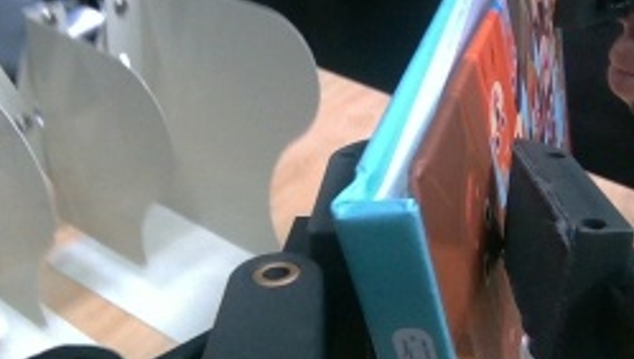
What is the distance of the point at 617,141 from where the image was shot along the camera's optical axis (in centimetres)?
119.2

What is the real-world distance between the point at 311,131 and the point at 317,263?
1.566ft

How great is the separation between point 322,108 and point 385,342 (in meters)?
0.532

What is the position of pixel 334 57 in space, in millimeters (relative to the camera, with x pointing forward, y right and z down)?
(1586, 56, -350)

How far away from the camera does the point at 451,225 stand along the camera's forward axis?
0.077 m

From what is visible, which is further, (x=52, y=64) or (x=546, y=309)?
(x=52, y=64)

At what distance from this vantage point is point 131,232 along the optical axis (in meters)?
0.341

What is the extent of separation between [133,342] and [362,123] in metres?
0.328

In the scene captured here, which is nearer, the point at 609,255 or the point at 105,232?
the point at 609,255

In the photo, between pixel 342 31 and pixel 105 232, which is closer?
pixel 105 232

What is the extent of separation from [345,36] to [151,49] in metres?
1.230

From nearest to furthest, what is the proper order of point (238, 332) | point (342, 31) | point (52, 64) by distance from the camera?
point (238, 332)
point (52, 64)
point (342, 31)

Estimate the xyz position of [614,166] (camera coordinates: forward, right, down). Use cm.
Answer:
(122.3, 70.5, -3.0)

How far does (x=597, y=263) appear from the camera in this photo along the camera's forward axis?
7.0 centimetres

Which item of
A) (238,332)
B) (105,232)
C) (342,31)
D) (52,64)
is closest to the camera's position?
(238,332)

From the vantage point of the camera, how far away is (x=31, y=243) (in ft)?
0.887

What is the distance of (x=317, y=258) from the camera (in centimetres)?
8.0

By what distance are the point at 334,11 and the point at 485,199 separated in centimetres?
151.2

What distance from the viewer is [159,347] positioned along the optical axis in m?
0.328

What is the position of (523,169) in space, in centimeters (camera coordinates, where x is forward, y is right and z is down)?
(9.1, 3.5, -0.2)

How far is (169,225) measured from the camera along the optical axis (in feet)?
1.355

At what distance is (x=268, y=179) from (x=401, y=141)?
28.9cm

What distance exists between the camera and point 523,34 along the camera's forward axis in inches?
6.62
